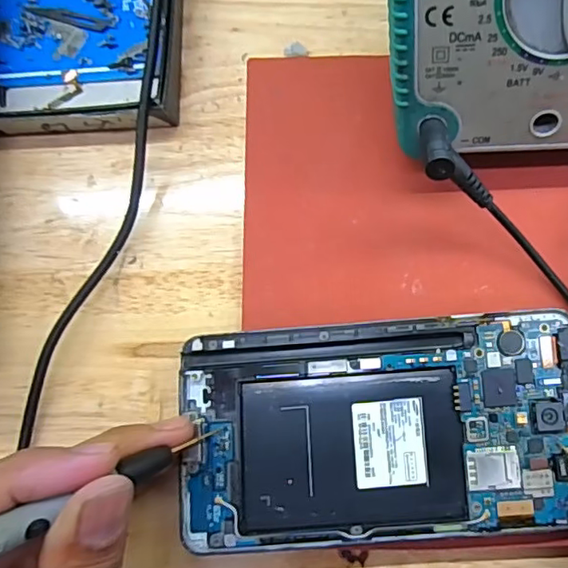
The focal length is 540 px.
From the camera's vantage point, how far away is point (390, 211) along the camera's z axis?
213mm

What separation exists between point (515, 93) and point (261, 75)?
110 millimetres

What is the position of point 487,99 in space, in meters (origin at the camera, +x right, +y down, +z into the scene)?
(0.069, -0.062, 0.173)

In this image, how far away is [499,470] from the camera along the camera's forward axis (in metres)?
0.18

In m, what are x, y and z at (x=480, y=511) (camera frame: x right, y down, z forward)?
(0.070, 0.080, 0.183)

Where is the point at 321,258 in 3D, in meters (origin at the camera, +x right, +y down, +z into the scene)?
(0.017, -0.010, 0.214)

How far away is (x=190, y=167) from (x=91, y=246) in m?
0.05

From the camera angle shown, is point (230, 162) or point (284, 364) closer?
point (284, 364)

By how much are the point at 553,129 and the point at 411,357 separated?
0.317 ft

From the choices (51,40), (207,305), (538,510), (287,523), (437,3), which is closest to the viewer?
(437,3)

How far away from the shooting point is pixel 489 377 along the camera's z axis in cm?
18.9

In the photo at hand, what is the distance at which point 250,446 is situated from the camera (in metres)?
0.21

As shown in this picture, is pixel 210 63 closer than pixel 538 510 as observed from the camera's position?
No

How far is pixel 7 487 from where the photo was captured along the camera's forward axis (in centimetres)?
16.1

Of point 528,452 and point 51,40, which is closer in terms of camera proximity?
point 528,452

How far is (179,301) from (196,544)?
9.1 centimetres

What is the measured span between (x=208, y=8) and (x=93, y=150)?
0.08 m

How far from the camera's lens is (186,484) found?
0.690ft

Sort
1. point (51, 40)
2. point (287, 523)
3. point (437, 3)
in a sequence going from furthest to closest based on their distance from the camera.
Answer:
point (51, 40) → point (287, 523) → point (437, 3)

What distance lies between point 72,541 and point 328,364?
0.301 feet

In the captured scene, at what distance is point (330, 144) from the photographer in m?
0.22

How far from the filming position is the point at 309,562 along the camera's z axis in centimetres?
20.7

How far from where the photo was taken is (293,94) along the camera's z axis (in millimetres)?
229
